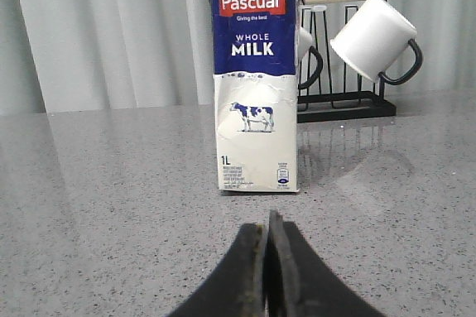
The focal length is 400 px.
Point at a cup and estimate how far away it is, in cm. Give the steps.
Location: (377, 34)
Edge pixels: (351, 18), (413, 74)
Size in pixels = √((413 - 351)² + (74 - 18)²) = 84 px
True size ≈ 11.7 cm
Depth = focal length × true size / size in pixels = 400 × 11.7 / 84 = 55.7 cm
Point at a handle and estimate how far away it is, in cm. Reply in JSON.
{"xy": [406, 78], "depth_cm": 57.0}
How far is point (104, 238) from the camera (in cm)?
32.7
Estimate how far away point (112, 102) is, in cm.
79.8
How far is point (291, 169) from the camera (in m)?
0.37
